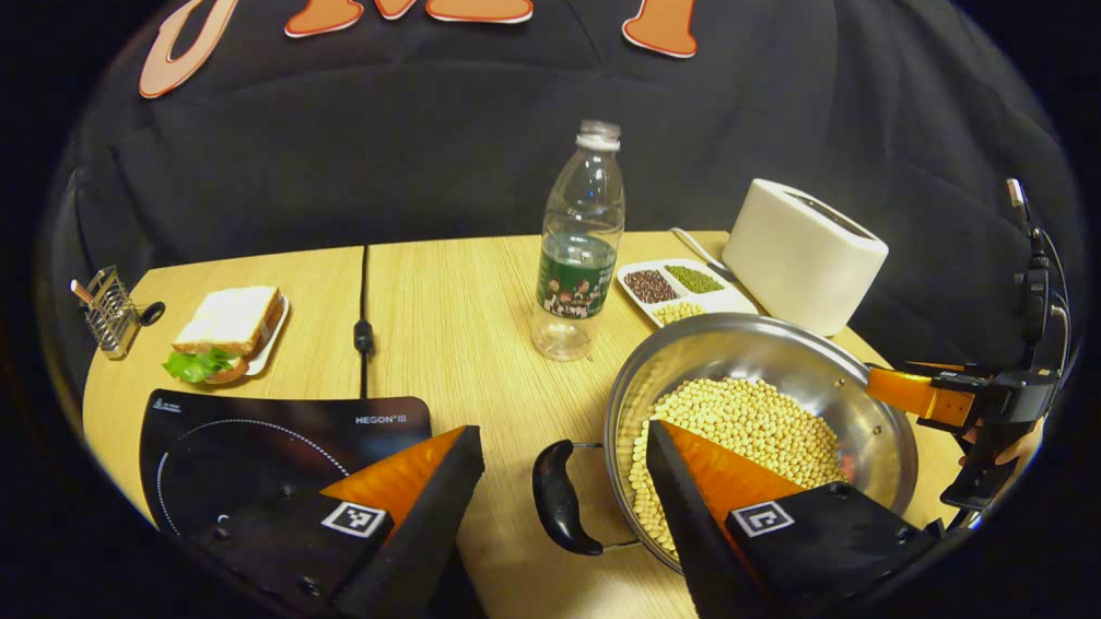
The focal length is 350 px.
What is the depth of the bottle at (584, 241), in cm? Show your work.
True size ≈ 5.2 cm
Edges: (542, 234), (617, 247)
Apparent size = √((617 − 542)² + (247 − 234)²) = 76 px
Distance from the camera = focal length × true size / apparent size = 350 × 5.2 / 76 = 23.9 cm
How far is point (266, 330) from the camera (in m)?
0.249
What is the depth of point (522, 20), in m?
0.362
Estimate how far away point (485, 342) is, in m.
0.313
